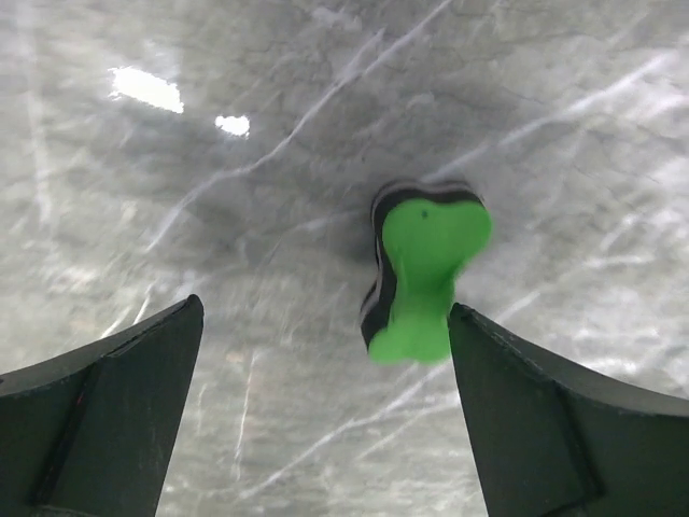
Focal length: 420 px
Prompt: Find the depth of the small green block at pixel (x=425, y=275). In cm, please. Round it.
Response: Roughly 15 centimetres.

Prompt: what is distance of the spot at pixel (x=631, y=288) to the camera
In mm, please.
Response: Close to 183 millimetres.

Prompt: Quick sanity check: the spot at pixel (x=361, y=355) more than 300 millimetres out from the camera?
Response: No.

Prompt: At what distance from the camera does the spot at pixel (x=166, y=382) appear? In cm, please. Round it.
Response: Somewhere near 12 centimetres.

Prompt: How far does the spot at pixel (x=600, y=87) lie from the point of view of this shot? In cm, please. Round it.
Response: Close to 13 centimetres.

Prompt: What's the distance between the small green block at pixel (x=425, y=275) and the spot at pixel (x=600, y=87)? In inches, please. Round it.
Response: Roughly 3 inches in a straight line.

